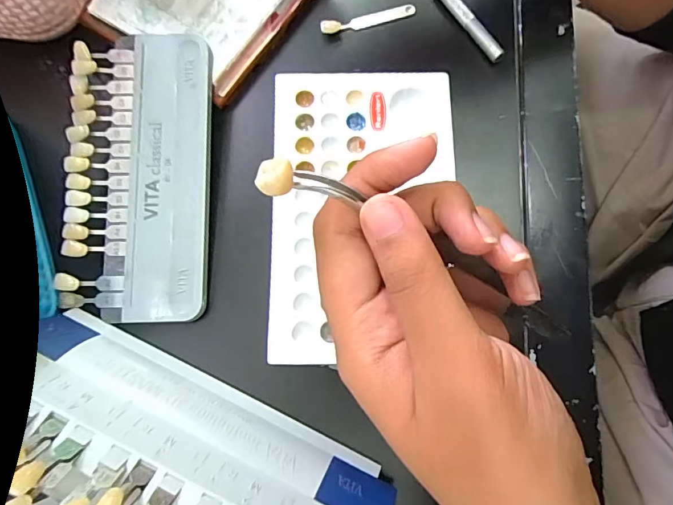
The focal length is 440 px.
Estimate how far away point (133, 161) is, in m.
0.21
